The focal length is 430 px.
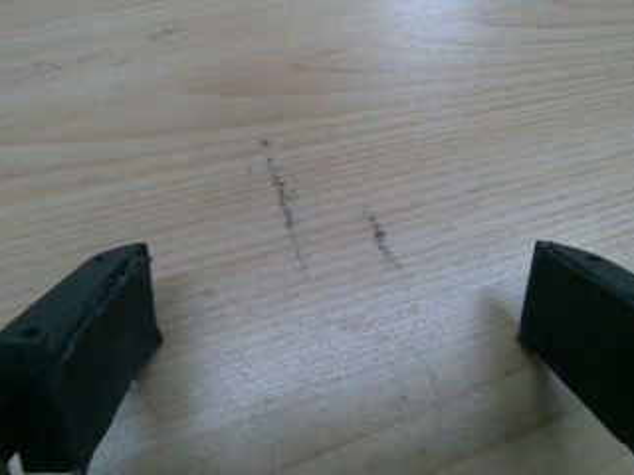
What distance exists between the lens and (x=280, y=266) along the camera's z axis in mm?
107

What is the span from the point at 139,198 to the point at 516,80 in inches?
4.67

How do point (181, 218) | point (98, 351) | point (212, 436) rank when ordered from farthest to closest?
1. point (181, 218)
2. point (212, 436)
3. point (98, 351)

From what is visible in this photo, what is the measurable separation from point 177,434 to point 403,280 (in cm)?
6.2

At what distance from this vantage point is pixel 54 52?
0.136 metres

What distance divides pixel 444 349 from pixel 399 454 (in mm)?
25

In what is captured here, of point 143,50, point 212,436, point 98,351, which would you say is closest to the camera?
point 98,351

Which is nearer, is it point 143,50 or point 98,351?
point 98,351

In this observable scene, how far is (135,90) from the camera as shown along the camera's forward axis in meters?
0.130

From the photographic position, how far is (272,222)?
0.368 ft

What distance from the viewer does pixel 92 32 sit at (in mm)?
140

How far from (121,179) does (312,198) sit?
0.053 meters

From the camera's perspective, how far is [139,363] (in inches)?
3.34

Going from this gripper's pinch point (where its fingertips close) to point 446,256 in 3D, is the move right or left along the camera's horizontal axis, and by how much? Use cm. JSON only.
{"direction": "right", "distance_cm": 3.0}

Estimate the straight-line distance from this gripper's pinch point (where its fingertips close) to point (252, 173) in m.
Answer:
0.033

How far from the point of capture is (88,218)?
110 millimetres

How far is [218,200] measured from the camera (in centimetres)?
11.4

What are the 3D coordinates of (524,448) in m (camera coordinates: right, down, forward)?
(0.043, 0.044, 0.092)

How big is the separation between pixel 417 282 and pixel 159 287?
63 millimetres

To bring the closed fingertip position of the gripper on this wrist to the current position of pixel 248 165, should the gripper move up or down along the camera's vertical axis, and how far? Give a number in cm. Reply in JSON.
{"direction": "up", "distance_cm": 2.8}

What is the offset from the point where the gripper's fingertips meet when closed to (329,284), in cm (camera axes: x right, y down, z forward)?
(0.0, 0.4, -0.8)

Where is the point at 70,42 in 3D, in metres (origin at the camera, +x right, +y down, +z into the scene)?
(-0.082, -0.065, 0.138)

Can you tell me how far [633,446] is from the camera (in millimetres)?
69

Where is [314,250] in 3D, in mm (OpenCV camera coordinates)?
(-1, 3, 109)

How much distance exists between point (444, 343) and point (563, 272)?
32mm

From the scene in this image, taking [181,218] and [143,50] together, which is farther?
[143,50]

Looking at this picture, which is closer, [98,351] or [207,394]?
[98,351]
